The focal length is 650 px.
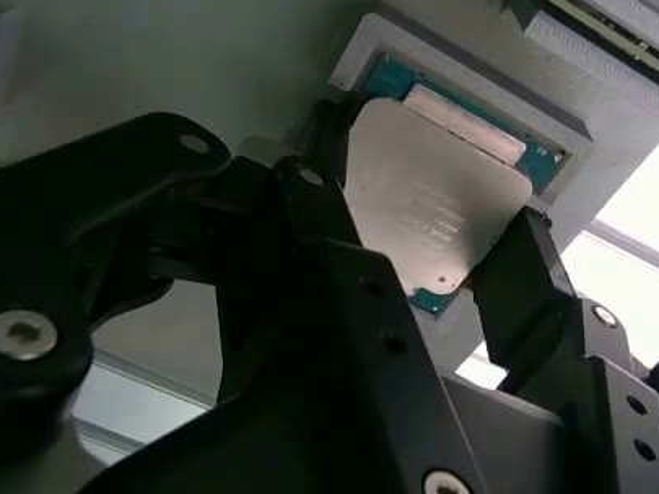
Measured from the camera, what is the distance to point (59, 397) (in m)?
0.065

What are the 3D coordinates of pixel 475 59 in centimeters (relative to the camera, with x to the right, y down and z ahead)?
(3.2, -4.1, 13.8)

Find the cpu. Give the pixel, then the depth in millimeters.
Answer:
[432,195], 146 millimeters

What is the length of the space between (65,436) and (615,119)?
0.127 meters

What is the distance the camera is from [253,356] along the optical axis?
10.0 cm

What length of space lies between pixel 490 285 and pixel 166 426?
13.7cm

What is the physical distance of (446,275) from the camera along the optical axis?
0.158 metres

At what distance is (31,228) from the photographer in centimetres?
7.9

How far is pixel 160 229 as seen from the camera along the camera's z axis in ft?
0.347

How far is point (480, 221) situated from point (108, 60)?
94 millimetres

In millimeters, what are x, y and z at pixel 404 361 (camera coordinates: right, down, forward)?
(9, 14, 79)

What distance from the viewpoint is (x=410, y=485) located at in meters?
0.063

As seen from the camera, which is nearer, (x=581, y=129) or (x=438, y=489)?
(x=438, y=489)

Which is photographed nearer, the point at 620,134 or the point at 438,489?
the point at 438,489

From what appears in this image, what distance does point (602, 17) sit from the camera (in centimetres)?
11.1

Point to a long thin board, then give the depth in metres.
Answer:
(576,13), 0.109 metres

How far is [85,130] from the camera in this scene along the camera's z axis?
0.533ft

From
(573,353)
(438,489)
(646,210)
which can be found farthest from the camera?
(646,210)
